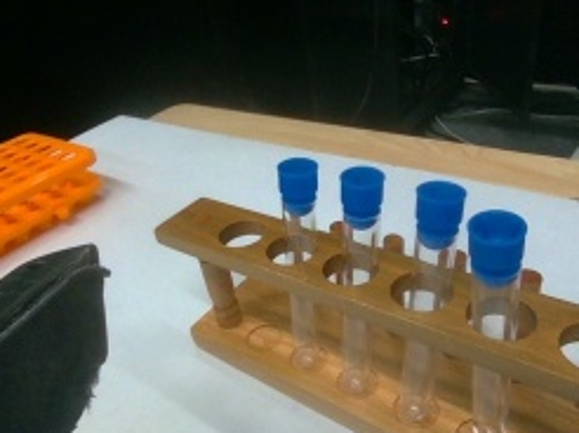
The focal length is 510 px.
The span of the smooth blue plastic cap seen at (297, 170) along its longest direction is 2 cm.
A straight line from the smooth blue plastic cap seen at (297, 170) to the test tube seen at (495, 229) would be 8 cm long.
